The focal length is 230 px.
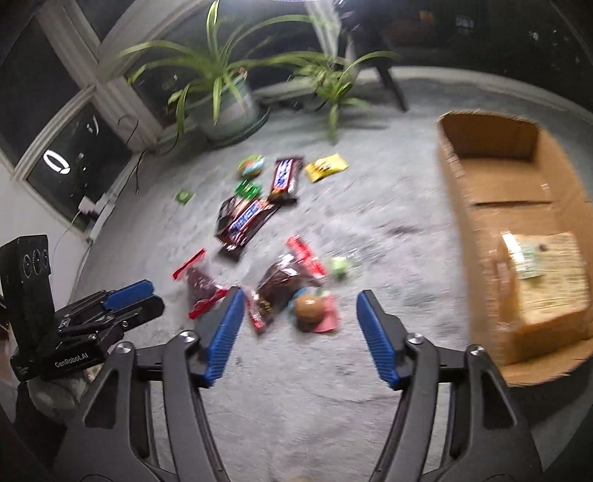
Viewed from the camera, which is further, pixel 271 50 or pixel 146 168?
pixel 146 168

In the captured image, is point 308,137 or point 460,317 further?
point 308,137

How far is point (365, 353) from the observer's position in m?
0.163

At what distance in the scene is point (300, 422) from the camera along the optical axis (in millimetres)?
146

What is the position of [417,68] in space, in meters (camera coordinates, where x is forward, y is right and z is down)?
(0.342, 0.259, -0.358)

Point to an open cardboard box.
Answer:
[519,208]

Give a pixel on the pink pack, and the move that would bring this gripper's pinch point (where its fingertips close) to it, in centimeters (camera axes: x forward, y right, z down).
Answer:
[315,310], offset (5.7, 1.4, 2.7)

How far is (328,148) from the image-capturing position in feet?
1.021

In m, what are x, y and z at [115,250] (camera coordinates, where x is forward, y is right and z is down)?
(0.406, -0.423, 0.036)

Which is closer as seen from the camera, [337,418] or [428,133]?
[337,418]

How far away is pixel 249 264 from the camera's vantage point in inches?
9.90

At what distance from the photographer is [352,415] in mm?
137

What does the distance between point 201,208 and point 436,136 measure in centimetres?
37.0

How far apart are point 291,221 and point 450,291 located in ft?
0.604

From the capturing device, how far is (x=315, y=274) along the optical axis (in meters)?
0.213

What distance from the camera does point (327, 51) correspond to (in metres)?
0.347

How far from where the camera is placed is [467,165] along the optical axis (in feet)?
0.684

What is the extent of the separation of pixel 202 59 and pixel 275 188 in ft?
0.962

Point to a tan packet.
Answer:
[549, 274]

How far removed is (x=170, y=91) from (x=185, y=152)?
0.278 meters
